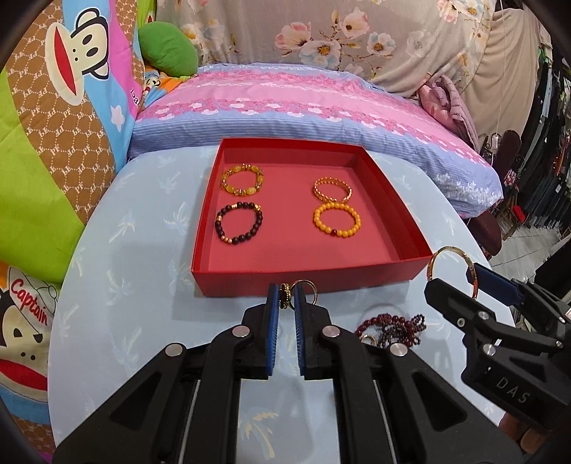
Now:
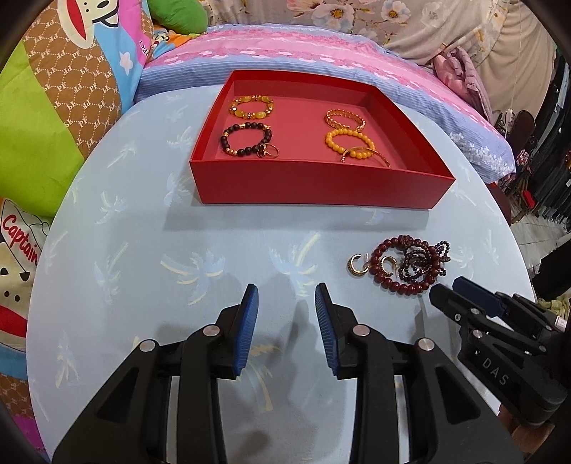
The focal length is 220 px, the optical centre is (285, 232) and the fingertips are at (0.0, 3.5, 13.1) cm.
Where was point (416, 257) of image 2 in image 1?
[393, 332]
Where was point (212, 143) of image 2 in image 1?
[208, 229]
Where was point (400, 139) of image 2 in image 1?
[385, 205]
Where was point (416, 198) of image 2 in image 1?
[397, 275]
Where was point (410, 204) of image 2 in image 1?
[391, 280]
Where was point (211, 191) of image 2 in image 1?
[211, 289]
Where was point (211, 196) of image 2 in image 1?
[211, 291]
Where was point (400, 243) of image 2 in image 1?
[379, 322]
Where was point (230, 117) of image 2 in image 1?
[222, 193]
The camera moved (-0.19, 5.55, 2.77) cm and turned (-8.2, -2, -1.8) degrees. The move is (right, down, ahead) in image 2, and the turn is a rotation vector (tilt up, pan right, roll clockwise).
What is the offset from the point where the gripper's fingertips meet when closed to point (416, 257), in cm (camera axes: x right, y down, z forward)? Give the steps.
Match in image 1: (393, 332)
Lens distortion: too large to triangulate
Depth by eye ≈ 16.9 cm
Right of the camera ≈ 11.6 cm
Down from the camera ≈ 2.3 cm
From the fingertips = (right, down, depth) - fingertips = (11.6, 2.3, 16.9) - (0.0, 3.5, 13.1) = (11.6, -1.2, 3.8) cm
Between the fingers? no
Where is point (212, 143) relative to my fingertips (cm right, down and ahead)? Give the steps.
Match in image 1: (208, 229)
Lens distortion: too large to triangulate
Depth by eye ≈ 19.8 cm
Right of the camera ≈ -7.3 cm
Down from the camera ≈ -8.8 cm
From the fingertips = (right, down, depth) - fingertips = (-7.3, -8.8, 19.8) - (0.0, 3.5, 13.1) = (-7.3, -12.3, 6.7) cm
Between the fingers? no
